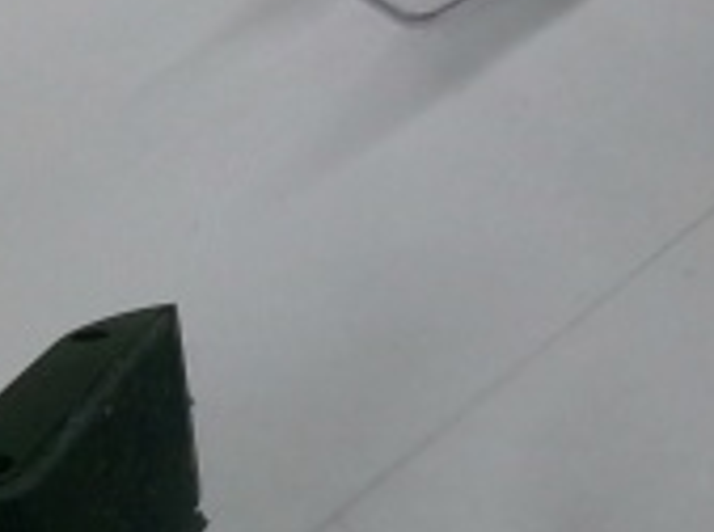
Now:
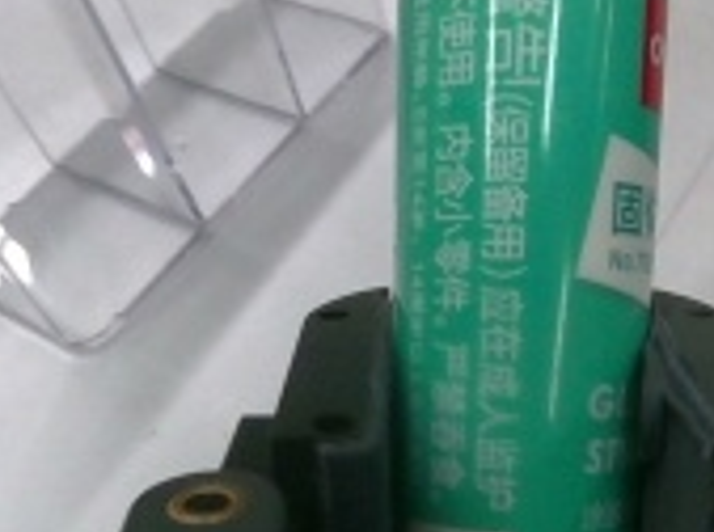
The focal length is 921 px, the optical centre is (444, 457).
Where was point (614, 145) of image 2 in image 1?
out of view
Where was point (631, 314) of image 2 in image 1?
moved
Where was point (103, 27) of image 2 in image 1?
out of view
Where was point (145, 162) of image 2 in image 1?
out of view
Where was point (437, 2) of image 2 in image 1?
out of view
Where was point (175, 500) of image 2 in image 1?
on the gripper
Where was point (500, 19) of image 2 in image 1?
out of view
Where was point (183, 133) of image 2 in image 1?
out of view
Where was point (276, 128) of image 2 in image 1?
out of view
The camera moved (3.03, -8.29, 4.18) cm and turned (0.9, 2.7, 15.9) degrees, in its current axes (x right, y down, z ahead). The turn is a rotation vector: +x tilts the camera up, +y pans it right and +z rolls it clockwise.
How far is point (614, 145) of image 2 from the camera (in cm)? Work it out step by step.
Match in image 1: out of view, so can't triangulate
Estimated depth ≈ 9.4 cm
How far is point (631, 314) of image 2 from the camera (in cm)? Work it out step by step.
Match in image 1: it moved, so can't triangulate
Estimated depth ≈ 9.9 cm
